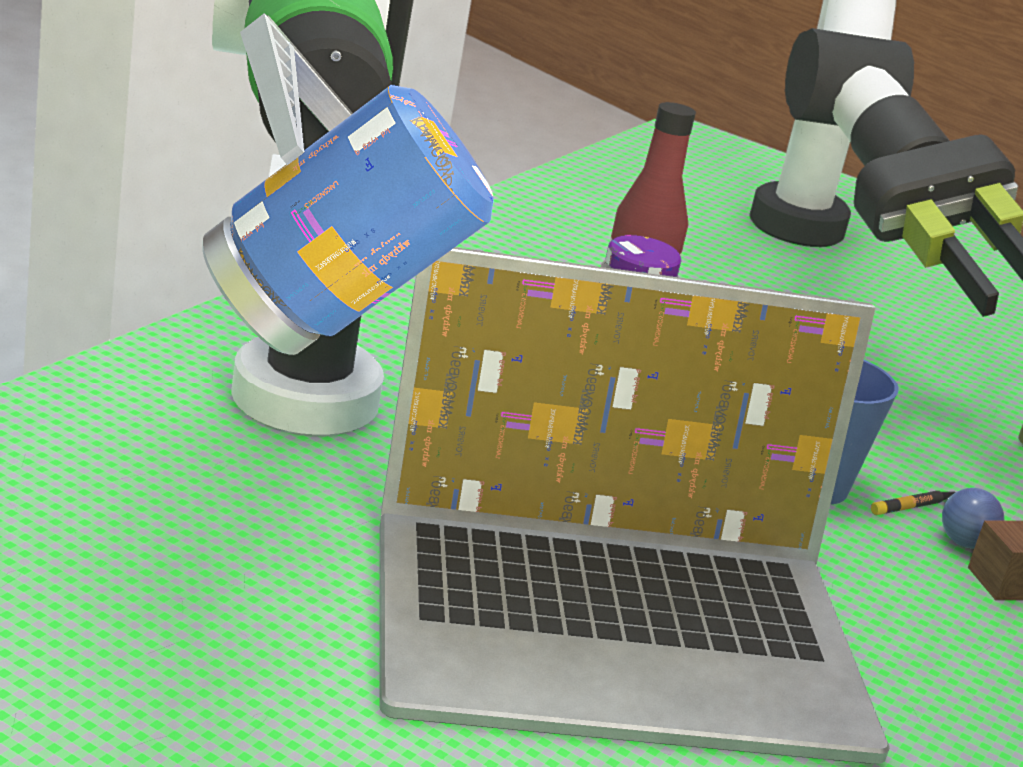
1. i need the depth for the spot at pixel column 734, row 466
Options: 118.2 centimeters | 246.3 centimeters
118.2 centimeters
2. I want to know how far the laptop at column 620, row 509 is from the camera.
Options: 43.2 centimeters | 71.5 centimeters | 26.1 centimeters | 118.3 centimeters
118.3 centimeters
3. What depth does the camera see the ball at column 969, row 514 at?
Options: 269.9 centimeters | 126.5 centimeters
126.5 centimeters
